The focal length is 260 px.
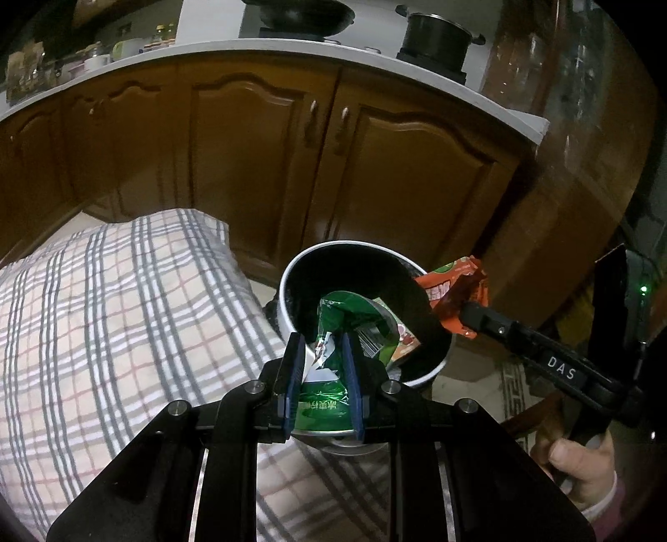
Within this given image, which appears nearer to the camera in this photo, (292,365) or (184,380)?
(292,365)

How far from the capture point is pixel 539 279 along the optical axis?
1.683 ft

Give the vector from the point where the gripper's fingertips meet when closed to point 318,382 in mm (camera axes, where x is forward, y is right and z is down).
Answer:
(-24, -1, 14)

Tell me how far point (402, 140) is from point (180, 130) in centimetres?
58.8

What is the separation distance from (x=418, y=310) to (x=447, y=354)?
0.244 feet

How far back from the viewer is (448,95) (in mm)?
385

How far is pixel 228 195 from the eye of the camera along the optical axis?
2.197 feet

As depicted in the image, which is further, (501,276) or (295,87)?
(501,276)

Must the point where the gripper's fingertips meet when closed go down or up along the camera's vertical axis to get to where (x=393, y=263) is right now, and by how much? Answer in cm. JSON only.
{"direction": "up", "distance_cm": 4.8}

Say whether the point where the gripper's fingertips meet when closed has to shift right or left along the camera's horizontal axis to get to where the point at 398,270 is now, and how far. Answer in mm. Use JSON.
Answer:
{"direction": "right", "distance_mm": 98}

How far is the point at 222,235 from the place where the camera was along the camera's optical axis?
40.2 cm

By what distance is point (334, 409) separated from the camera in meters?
0.094

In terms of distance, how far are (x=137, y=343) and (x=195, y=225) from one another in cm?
20.0

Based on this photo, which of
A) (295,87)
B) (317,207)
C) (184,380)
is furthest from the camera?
(317,207)

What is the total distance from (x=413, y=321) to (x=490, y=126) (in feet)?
1.531

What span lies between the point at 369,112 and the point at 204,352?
52.3 cm

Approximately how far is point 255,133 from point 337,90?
221 mm

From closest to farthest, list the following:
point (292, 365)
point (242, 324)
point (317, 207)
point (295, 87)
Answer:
point (292, 365) < point (242, 324) < point (295, 87) < point (317, 207)

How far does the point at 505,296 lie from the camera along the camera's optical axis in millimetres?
577

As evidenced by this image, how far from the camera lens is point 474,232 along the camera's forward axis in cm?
57.6

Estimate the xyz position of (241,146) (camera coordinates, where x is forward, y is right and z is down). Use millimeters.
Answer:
(565, -200, -318)

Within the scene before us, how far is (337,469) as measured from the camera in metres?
0.156

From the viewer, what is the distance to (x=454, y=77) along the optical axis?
0.483 metres

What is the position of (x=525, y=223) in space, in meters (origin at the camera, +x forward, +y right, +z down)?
(0.504, 0.532, -0.132)

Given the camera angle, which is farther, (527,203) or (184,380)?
(527,203)

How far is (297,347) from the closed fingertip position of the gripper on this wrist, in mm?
26

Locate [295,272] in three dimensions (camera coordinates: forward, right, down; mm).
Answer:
(283, -29, -1)
